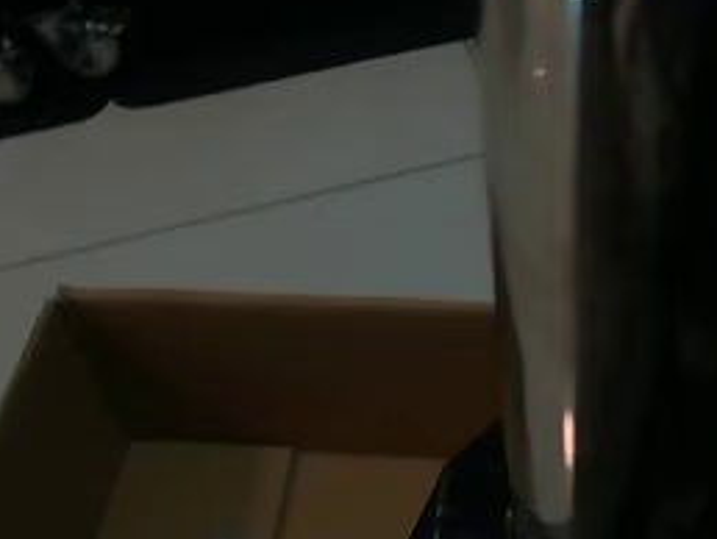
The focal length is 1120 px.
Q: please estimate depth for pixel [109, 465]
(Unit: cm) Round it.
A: Approx. 77 centimetres.
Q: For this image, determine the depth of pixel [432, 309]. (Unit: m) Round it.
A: Approx. 0.66 metres.
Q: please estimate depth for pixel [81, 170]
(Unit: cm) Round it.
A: Approx. 102 centimetres.
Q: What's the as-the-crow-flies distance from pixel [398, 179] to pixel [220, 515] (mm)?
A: Approx. 344 millimetres.
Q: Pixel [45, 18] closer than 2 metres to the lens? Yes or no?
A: Yes.
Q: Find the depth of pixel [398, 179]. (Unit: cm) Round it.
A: Approx. 96 centimetres.
